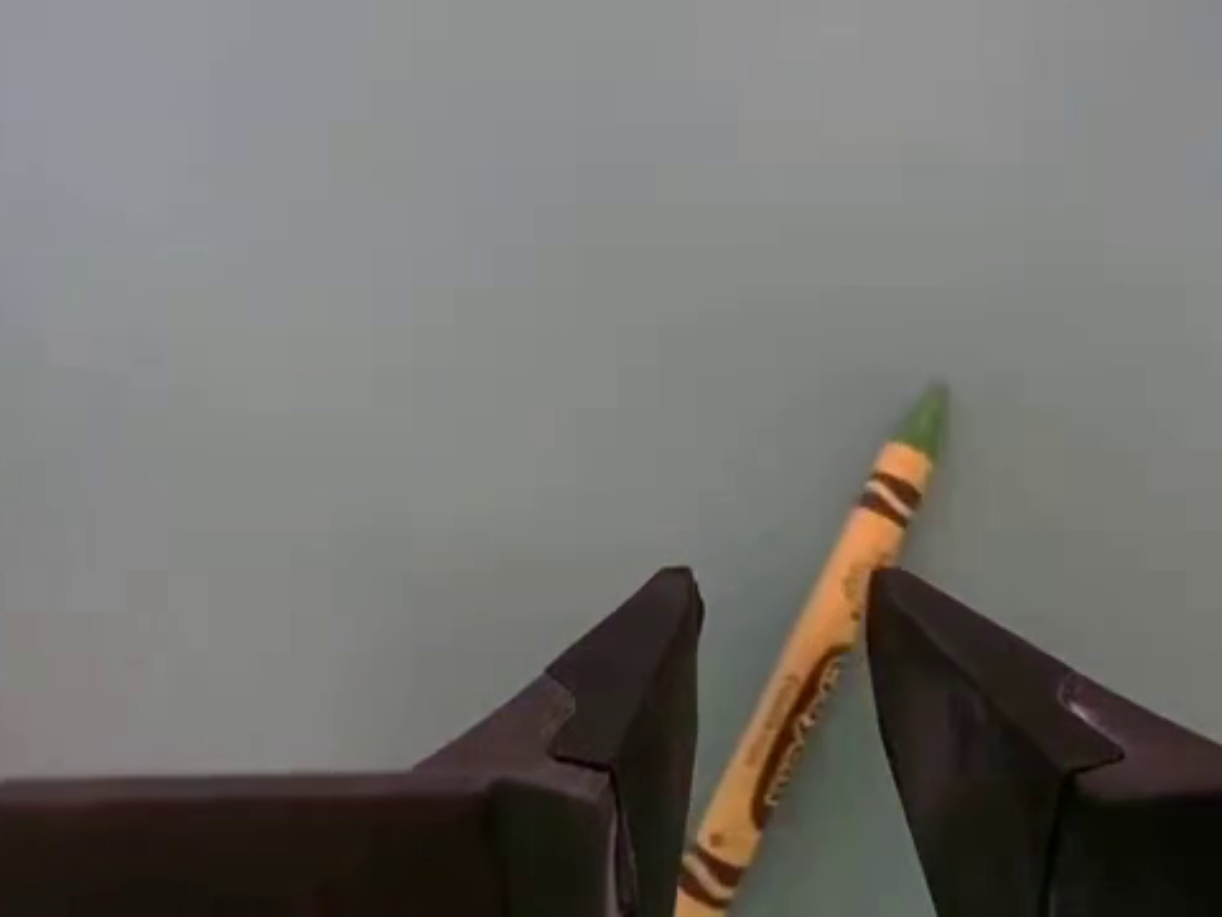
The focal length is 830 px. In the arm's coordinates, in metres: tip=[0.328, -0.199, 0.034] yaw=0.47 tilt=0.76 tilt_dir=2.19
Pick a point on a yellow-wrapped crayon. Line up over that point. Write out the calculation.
Yellow-wrapped crayon: pixel (823, 635)
Going straight down, the gripper lands at: (792, 643)
Offset right in the image ≈ 0.005 m
Offset up in the image ≈ 0.001 m
Image right, in the arm's axes = (cos(yaw), sin(yaw)) = (cos(0.47), sin(0.47)) = (0.892, 0.453)
Image up, in the arm's axes = (-sin(yaw), cos(yaw)) = (-0.453, 0.892)
Move = offset right * image right + offset up * image up = 0.005 * (0.892, 0.453) + 0.001 * (-0.453, 0.892) = (0.004, 0.003) m
New position = tip + move = (0.328, -0.199) + (0.004, 0.003) = (0.332, -0.196) m
Length of the move = sqrt(0.004^2 + 0.003^2) = 0.005 m
Lined up already (within 0.02 m)? 0.005 < 0.02, so yes
